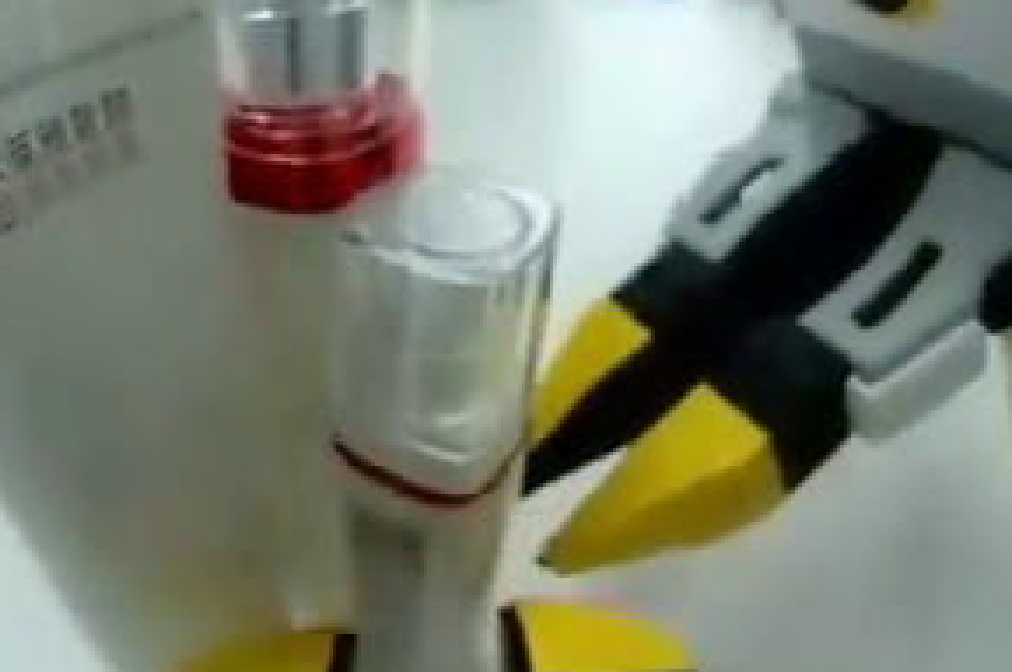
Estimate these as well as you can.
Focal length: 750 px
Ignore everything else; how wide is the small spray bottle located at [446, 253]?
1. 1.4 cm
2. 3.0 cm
2
